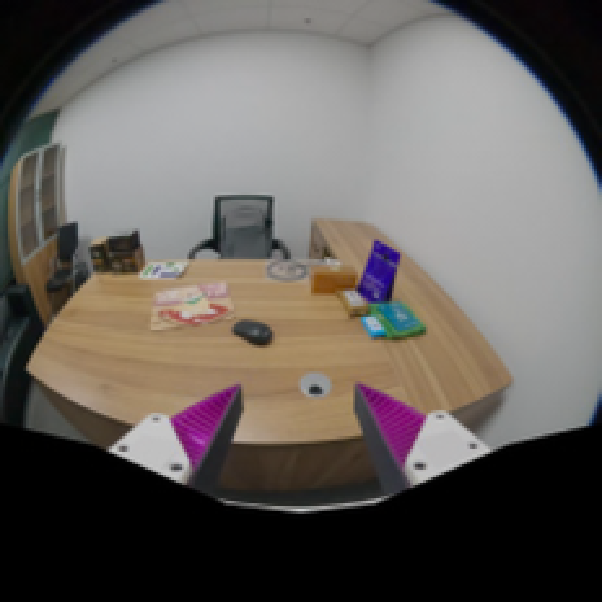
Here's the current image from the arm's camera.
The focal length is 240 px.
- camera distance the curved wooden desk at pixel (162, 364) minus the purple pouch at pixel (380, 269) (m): -0.265
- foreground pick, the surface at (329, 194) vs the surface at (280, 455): surface at (280, 455)
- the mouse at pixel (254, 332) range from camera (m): 0.564
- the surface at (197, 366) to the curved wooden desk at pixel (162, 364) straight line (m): 0.091
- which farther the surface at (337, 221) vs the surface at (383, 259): surface at (337, 221)
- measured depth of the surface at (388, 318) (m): 0.662
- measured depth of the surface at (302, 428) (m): 0.392
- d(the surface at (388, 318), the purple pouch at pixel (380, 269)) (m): 0.168
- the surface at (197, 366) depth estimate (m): 0.485
